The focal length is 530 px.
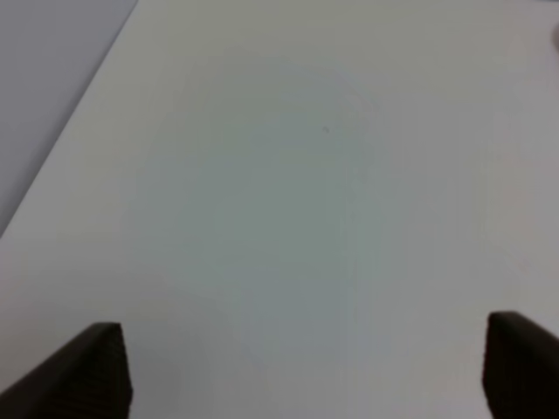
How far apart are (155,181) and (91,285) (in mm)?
78

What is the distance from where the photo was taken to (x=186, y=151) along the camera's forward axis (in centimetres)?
36.0

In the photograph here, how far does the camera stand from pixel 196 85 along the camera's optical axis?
1.287ft

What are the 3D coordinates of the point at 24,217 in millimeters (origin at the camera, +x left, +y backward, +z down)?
(158, -333, 7)

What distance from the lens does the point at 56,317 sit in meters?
0.295

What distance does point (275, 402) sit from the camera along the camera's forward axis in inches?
10.76

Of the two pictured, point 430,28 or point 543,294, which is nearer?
point 543,294

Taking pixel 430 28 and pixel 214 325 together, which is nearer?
pixel 214 325

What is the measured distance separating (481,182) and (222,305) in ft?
0.610

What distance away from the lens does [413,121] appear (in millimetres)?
378

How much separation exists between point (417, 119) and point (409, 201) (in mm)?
72

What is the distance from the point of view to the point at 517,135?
1.222ft

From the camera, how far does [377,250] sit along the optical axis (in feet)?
1.052

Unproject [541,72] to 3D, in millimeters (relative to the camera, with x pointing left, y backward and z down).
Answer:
(-200, -408, -102)

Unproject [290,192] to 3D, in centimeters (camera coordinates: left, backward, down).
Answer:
(-0.8, -34.3, -0.9)

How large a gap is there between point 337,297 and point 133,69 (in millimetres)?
230

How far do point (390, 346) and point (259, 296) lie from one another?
7.7 cm

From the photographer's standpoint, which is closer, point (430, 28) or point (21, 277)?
point (21, 277)

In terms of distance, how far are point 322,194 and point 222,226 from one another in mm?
68

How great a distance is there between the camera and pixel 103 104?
0.380 metres

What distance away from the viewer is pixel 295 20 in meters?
0.430
